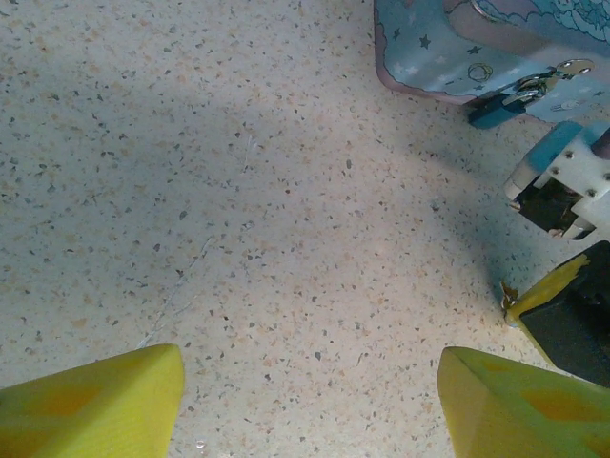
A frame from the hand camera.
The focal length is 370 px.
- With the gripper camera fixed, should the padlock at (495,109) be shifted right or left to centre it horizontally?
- left
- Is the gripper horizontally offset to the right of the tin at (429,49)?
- no
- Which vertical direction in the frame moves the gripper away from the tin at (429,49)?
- down
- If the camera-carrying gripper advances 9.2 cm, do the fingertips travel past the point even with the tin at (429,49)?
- no
